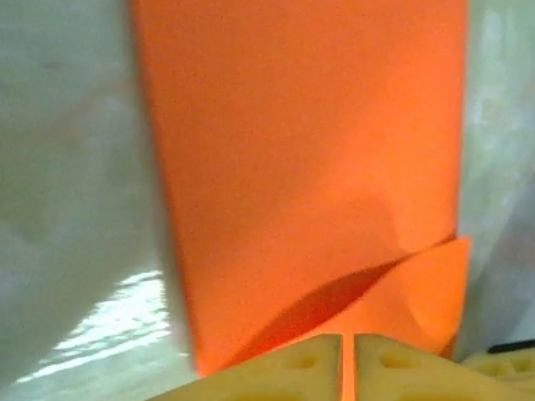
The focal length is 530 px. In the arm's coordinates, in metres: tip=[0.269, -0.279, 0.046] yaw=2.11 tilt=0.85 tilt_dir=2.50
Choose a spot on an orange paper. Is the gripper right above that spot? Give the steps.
Orange paper: pixel (301, 12)
Going straight down, the gripper lands at: (236, 270)
Error right in the picture ~ 0.019 m
Error up in the picture ~ 0.056 m
Picture right, in the arm's axes = (cos(yaw), sin(yaw)) = (cos(2.11), sin(2.11)) = (-0.513, 0.858)
Picture up, in the arm's axes = (-sin(yaw), cos(yaw)) = (-0.858, -0.513)
Move = error right * picture right + error up * picture up = 0.019 * (-0.513, 0.858) + 0.056 * (-0.858, -0.513) = (-0.058, -0.012) m
Target = tip + move = (0.269, -0.279) + (-0.058, -0.012) = (0.211, -0.291) m
Distance to move = sqrt((-0.058)**2 + (-0.012)**2) = 0.059 m
Lined up (within 0.02 m)? 0.059 >= 0.02, so no
